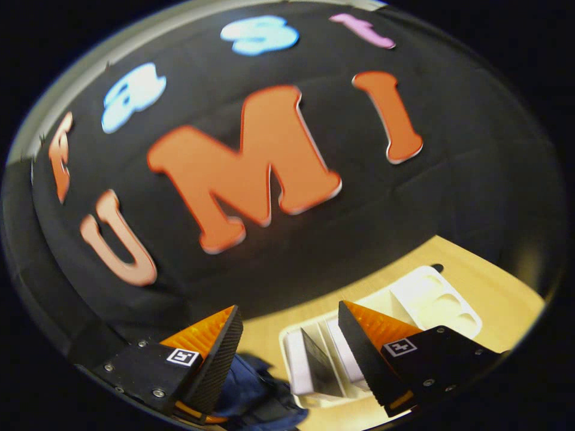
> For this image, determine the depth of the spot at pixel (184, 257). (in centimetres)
around 44.4 cm
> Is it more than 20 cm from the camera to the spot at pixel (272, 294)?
yes
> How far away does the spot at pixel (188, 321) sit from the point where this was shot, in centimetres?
around 51.3 cm
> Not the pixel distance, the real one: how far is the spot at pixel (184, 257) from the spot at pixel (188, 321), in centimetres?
around 31.2 cm
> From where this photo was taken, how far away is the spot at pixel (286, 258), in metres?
around 0.501 m
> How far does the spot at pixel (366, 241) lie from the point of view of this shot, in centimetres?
around 53.5 cm
